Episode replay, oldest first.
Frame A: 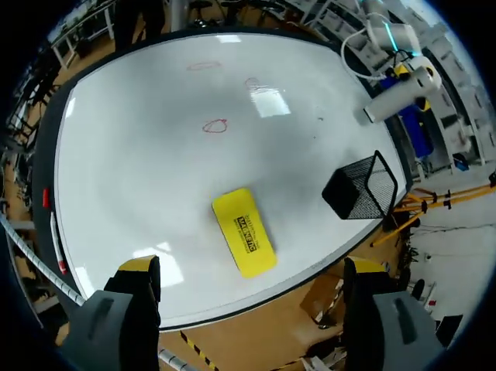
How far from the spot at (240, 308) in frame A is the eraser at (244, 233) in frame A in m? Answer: 0.126 m
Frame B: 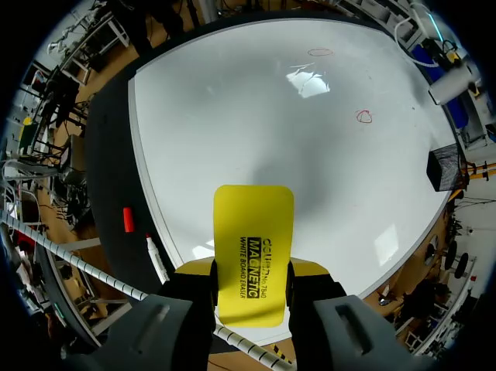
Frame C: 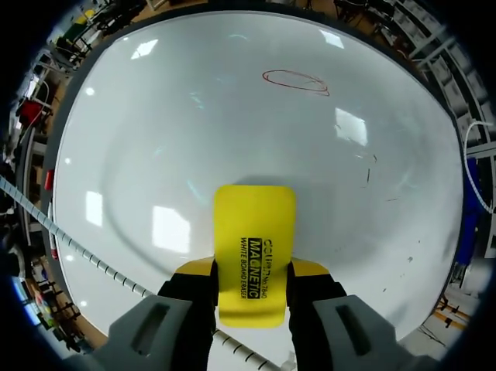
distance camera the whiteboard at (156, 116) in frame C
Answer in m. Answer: 0.123 m
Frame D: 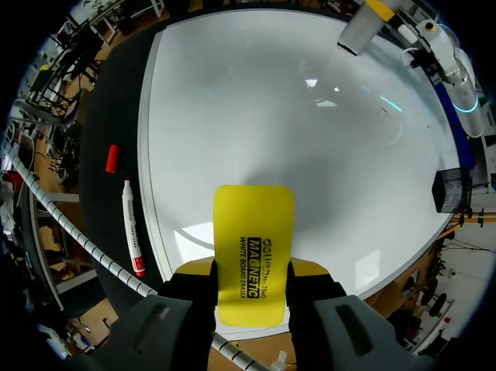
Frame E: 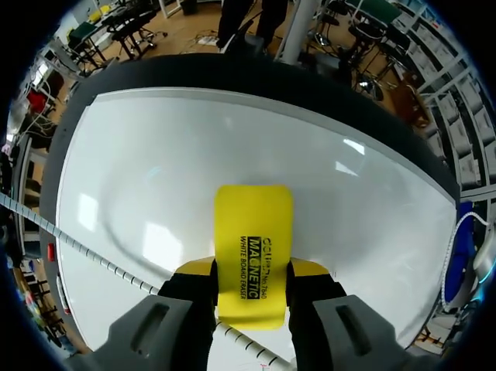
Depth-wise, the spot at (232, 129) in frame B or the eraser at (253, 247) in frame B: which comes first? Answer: the eraser at (253, 247) in frame B
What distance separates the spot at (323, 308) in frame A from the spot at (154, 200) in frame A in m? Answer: 1.165 m
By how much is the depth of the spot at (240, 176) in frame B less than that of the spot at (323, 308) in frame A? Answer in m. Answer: 0.603 m
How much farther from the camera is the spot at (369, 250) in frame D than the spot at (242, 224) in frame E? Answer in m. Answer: 0.074 m
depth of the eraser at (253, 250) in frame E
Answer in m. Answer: 0.089 m
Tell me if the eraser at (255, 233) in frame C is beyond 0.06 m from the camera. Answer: yes
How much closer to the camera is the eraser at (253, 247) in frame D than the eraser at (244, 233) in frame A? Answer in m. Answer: 0.099 m
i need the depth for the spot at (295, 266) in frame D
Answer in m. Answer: 0.087 m
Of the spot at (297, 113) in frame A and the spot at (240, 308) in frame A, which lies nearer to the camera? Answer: the spot at (240, 308) in frame A
